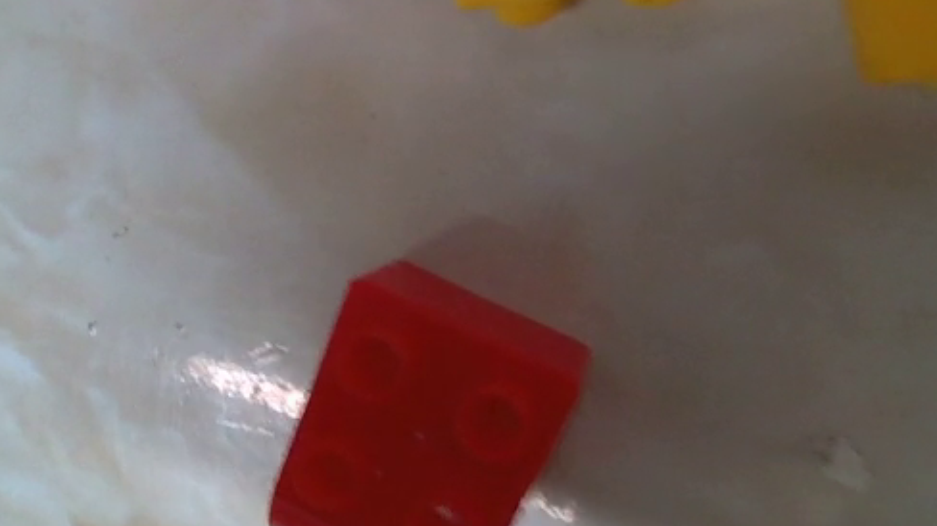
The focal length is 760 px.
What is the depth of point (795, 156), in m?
0.098
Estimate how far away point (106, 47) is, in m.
0.116
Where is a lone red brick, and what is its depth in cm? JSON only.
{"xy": [429, 409], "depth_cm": 9.5}
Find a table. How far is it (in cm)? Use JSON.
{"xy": [73, 331], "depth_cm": 12.8}
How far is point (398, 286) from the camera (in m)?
0.098
